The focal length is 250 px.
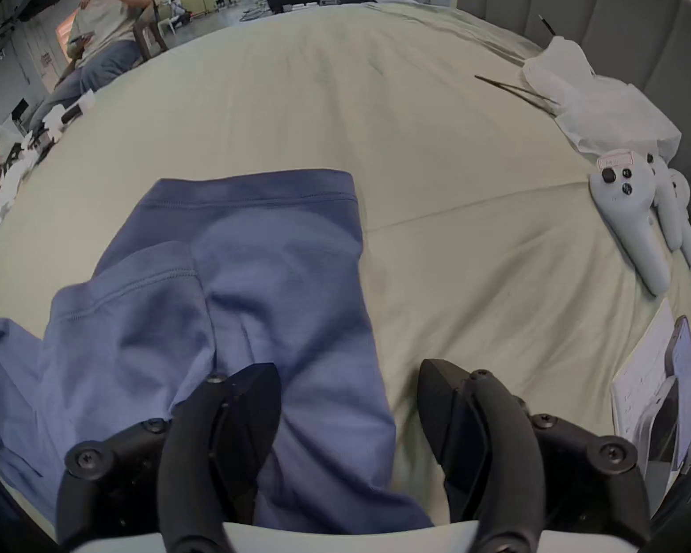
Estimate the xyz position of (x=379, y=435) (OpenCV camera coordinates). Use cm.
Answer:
(1.4, 6.7, 9.1)

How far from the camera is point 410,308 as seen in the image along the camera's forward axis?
0.374ft

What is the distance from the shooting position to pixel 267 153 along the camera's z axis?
15.5cm

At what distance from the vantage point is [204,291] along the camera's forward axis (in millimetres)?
122

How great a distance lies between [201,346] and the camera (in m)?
0.111

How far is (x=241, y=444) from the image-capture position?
72 millimetres

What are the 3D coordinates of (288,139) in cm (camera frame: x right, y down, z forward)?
(-4.2, -9.8, 16.0)

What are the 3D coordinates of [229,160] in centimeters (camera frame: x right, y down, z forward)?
(-8.4, -8.1, 15.5)

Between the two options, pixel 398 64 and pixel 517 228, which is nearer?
pixel 517 228

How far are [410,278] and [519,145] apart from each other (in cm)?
15.9

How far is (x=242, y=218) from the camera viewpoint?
0.437 ft

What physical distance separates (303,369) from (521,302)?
0.113 meters

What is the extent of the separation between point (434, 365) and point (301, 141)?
0.526ft

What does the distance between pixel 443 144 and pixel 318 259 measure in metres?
0.122

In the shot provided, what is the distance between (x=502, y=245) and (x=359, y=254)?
8.3 cm

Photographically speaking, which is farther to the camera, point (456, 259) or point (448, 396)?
point (456, 259)

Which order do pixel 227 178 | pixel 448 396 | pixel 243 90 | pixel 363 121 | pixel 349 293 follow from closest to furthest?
pixel 448 396 → pixel 349 293 → pixel 227 178 → pixel 363 121 → pixel 243 90

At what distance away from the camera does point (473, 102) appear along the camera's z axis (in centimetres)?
17.8

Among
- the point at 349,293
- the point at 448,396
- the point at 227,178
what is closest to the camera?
the point at 448,396

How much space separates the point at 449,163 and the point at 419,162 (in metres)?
0.021

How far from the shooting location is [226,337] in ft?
0.382

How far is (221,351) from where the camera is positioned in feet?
0.374

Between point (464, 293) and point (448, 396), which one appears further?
point (464, 293)
